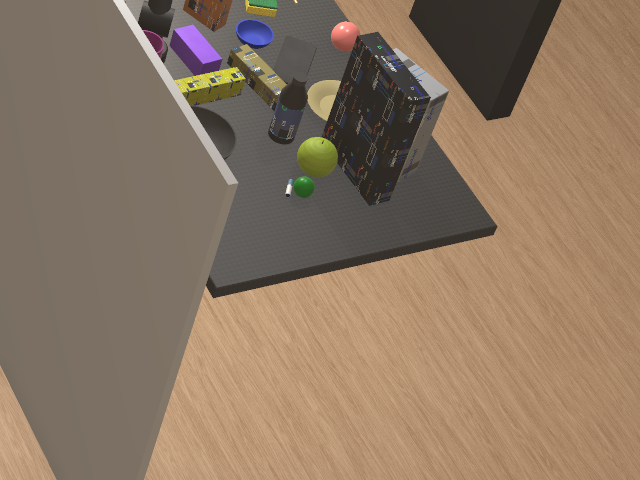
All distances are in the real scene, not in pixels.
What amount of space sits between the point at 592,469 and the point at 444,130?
1.23 metres

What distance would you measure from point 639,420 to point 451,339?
532 mm

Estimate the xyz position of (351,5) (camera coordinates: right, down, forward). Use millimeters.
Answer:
(98, -726, 5739)

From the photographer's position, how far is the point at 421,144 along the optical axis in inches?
147.99

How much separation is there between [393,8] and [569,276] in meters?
1.14

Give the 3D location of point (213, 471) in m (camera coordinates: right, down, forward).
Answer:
(-0.251, 0.545, 4.359)

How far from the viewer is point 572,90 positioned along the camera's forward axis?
573.0cm

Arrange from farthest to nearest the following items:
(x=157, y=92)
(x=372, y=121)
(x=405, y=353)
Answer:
1. (x=405, y=353)
2. (x=372, y=121)
3. (x=157, y=92)

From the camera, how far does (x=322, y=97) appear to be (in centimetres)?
391.8

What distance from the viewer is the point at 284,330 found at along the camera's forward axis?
4.73 metres

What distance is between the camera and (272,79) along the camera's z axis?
3862 millimetres

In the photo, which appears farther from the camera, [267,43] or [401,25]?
[401,25]

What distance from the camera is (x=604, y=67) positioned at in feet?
19.21

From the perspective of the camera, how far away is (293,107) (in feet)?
12.20

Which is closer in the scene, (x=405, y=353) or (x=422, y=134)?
(x=422, y=134)

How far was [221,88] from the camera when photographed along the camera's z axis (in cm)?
380.9

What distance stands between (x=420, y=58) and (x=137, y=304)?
2205 mm
